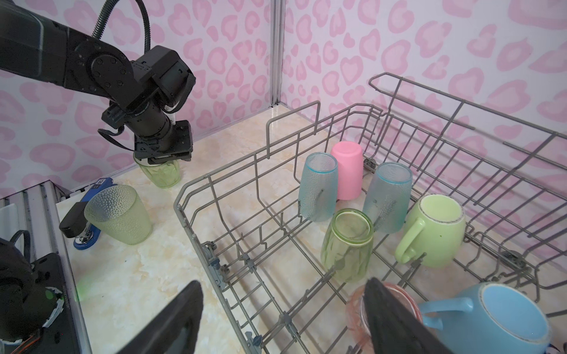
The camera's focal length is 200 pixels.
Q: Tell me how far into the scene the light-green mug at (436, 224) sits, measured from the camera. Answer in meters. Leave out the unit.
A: 0.295
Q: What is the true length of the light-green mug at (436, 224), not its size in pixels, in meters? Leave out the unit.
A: 0.116
